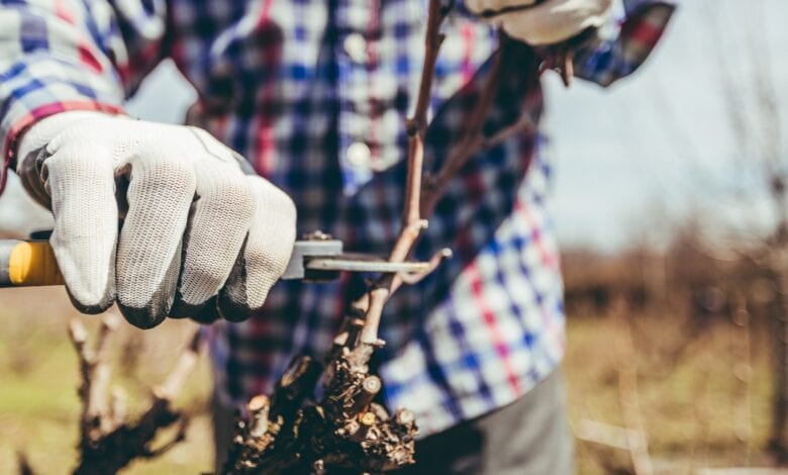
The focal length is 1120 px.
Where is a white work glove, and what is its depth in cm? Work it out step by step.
Location: (161, 215)
Endpoints: (19, 151), (278, 276)
Size in the image = √((278 − 19)² + (276 − 151)²) = 288 px
Physical size ≈ 11.5 cm
Depth = focal length × physical size ÷ size in the image = 1120 × 11.5 ÷ 288 = 44.7 cm
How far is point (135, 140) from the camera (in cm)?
45.7
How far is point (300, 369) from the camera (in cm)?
49.5
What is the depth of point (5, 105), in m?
0.54
